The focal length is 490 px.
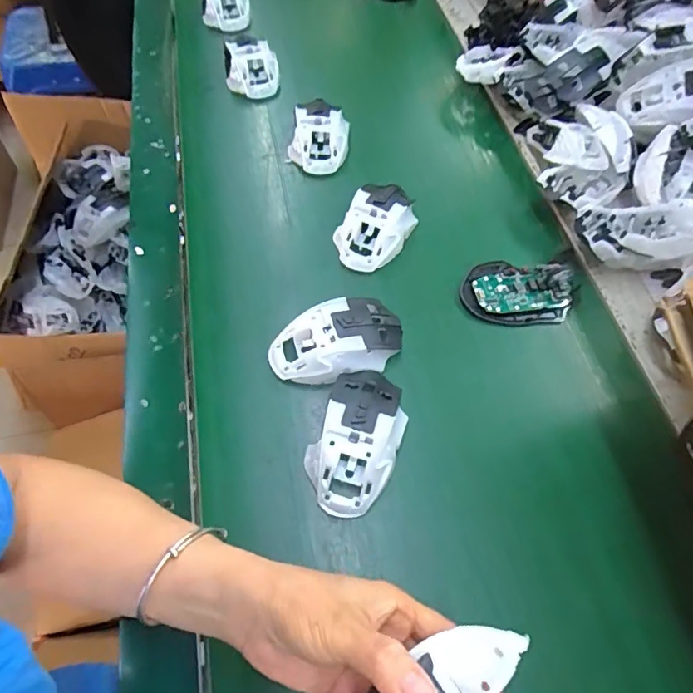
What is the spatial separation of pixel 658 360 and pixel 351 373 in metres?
0.292

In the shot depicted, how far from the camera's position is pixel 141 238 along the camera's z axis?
19.43 inches

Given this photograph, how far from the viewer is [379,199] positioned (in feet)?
1.648

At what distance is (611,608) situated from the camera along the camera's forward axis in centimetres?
39.3

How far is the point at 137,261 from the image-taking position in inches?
19.38

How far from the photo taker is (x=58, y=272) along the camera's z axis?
0.840m

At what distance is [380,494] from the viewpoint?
384mm

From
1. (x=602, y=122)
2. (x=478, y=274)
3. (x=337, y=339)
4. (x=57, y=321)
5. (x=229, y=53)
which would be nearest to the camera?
(x=337, y=339)

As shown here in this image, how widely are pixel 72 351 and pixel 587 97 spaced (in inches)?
32.97

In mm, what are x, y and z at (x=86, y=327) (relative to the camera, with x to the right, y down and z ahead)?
(-453, -33, 859)

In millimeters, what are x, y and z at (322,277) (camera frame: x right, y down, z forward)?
(-24, -69, 495)

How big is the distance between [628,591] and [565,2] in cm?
69.3

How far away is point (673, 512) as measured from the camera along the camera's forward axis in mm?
402

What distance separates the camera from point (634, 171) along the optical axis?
536mm

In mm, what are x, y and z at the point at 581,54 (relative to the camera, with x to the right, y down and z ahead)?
(271, -337, 570)

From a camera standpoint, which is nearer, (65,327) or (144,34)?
(144,34)

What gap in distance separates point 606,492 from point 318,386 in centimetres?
26.6

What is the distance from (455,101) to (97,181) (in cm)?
62.2

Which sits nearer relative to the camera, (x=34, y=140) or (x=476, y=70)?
(x=476, y=70)

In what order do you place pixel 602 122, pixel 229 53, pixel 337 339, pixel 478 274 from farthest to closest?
pixel 229 53
pixel 602 122
pixel 478 274
pixel 337 339

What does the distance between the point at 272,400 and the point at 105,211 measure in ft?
1.934

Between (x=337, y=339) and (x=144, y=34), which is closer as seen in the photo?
(x=337, y=339)

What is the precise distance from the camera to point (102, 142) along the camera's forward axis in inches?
35.03
